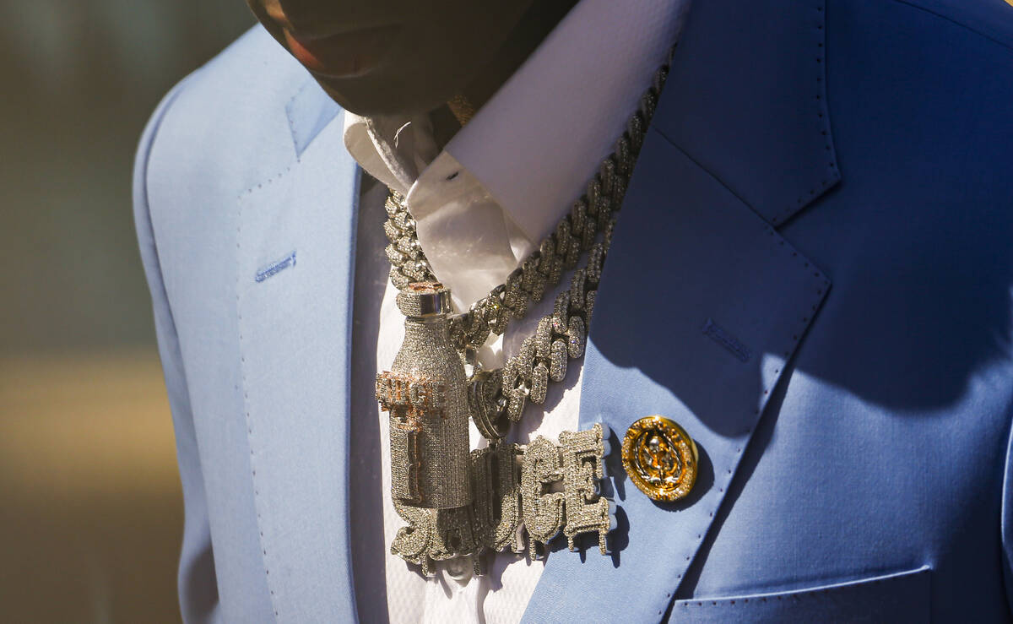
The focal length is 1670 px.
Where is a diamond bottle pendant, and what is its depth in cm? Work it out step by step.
Pixel: (427, 405)
Edge pixels: (421, 282), (431, 507)
Size in the image = √((431 − 421)² + (507 − 282)²) = 225 px
Actual size ≈ 8.9 cm
Distance = focal length × actual size / size in the image = 1670 × 8.9 / 225 = 66.1 cm
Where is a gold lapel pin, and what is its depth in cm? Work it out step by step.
Pixel: (659, 458)
Edge pixels: (639, 420), (680, 497)
Size in the image = √((680 − 639)² + (497 − 420)²) = 87 px
Actual size ≈ 3.3 cm
Distance = focal length × actual size / size in the image = 1670 × 3.3 / 87 = 63.3 cm
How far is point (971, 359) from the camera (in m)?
0.59
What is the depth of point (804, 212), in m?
0.61
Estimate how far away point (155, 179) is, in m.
0.84
